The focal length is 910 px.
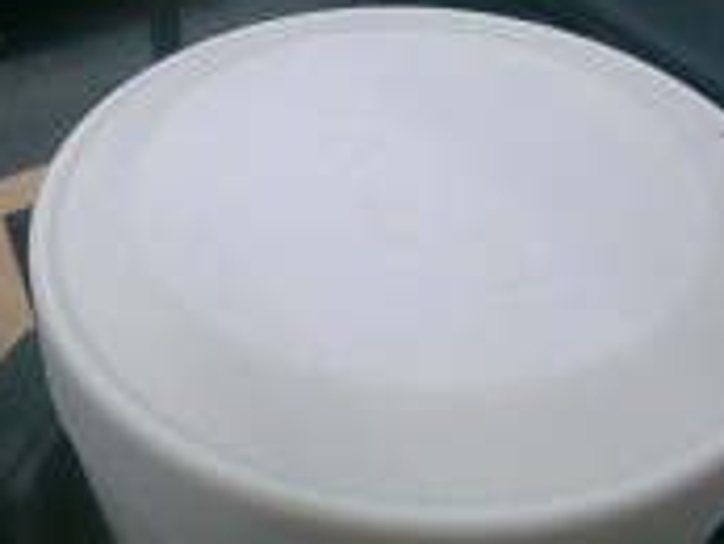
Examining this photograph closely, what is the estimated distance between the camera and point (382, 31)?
0.287 ft

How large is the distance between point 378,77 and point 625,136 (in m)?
0.02

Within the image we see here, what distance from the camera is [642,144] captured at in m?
0.08

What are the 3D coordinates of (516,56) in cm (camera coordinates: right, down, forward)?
(1.4, -2.0, 8.6)

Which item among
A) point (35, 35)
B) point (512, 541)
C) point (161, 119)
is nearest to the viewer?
point (512, 541)

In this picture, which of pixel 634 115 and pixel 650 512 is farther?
pixel 634 115

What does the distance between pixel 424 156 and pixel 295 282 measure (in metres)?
0.02

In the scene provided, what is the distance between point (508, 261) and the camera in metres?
0.07

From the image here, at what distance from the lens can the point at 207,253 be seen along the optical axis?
67 mm

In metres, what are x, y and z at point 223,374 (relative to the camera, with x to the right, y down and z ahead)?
(-0.009, 0.007, 0.060)

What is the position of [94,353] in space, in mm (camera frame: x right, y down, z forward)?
(-18, 6, 60)

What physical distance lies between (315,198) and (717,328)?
1.20 inches

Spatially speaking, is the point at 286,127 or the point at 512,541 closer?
the point at 512,541

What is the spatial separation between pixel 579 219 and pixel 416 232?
0.01 m

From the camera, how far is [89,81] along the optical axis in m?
1.77

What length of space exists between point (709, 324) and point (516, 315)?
0.044 feet

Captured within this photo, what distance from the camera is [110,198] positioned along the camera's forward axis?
0.07 meters

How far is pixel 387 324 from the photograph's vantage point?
0.208ft

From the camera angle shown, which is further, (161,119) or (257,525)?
(161,119)

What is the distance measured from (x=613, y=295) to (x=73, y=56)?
191.0cm

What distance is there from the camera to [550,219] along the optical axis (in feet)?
0.23

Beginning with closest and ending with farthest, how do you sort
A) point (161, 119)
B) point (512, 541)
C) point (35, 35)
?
point (512, 541)
point (161, 119)
point (35, 35)

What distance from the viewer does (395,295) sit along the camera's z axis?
6.5cm
